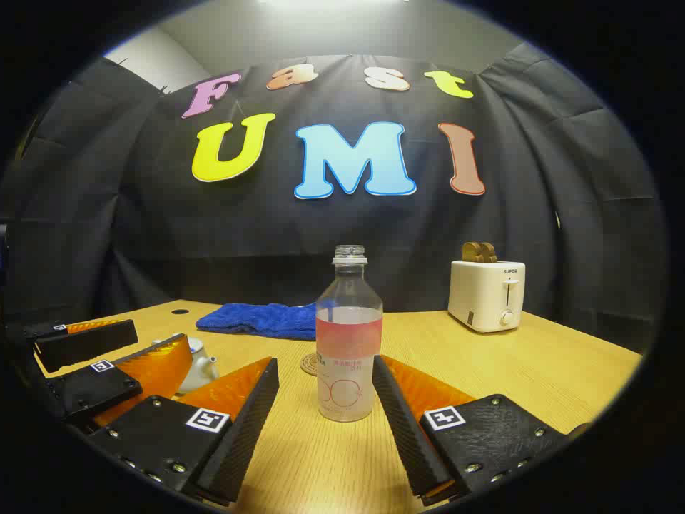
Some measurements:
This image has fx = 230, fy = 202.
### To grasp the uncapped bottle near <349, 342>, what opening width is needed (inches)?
I'd say 2.0 inches.

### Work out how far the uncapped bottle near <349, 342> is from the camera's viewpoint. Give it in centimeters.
It's about 16.1 centimeters away.

